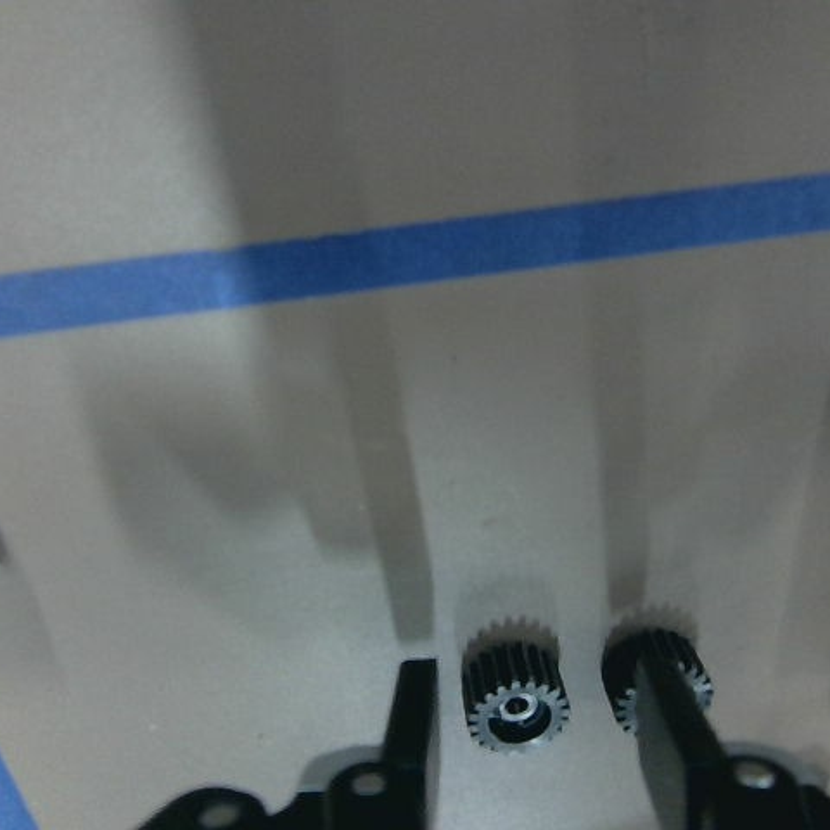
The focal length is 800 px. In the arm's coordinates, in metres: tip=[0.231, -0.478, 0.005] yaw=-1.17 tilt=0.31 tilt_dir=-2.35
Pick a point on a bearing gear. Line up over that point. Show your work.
Bearing gear: pixel (514, 701)
Going straight down, the gripper lands at: (533, 691)
Gap right in the picture ≈ -0.003 m
Gap up in the picture ≈ -0.005 m
Picture right, in the arm's axes = (cos(yaw), sin(yaw)) = (cos(-1.17), sin(-1.17)) = (0.390, -0.921)
Picture up, in the arm's axes = (-sin(yaw), cos(yaw)) = (0.921, 0.390)
Move = gap right × picture right + gap up × picture up = -0.003 × (0.390, -0.921) + (-0.005) × (0.921, 0.390) = (-0.006, 0.001) m
Goal = tip + move = (0.231, -0.478) + (-0.006, 0.001) = (0.225, -0.477) m
Distance to move = √((-0.006)² + 0.001²) = 0.006 m
Already lined up (within 0.02 m)? 0.006 < 0.02, so yes
